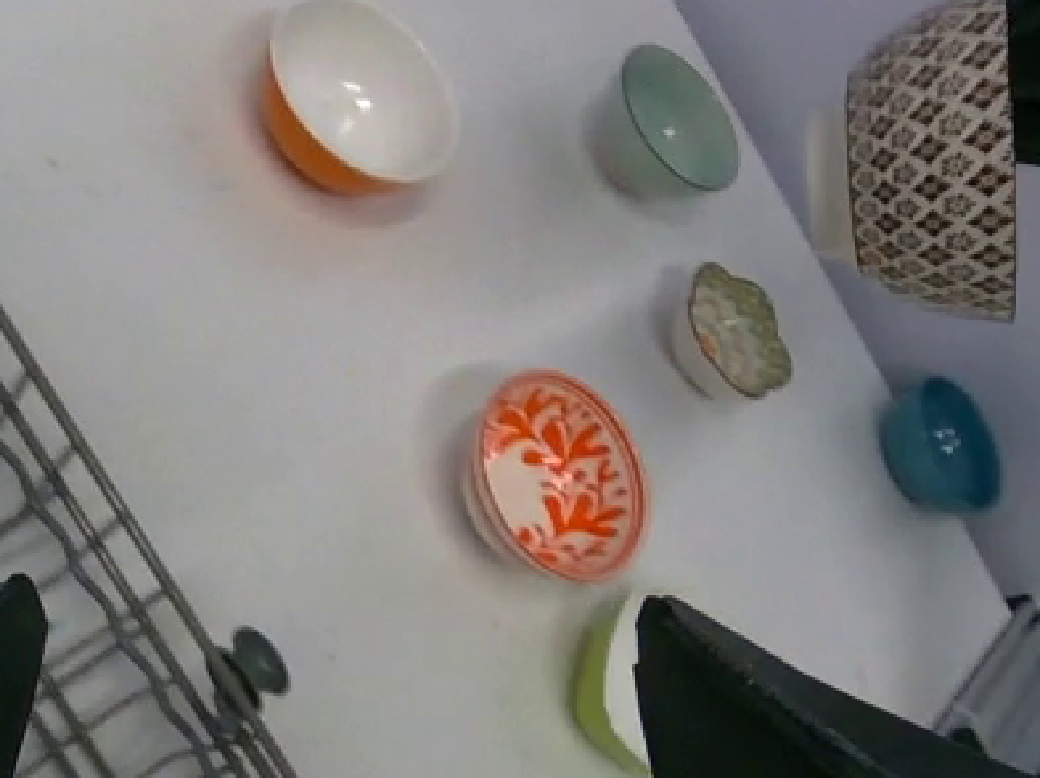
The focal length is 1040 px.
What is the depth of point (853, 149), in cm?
36.0
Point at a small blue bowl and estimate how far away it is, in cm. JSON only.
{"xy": [935, 440], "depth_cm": 83.9}
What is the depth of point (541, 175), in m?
0.692
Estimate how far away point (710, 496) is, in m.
0.687
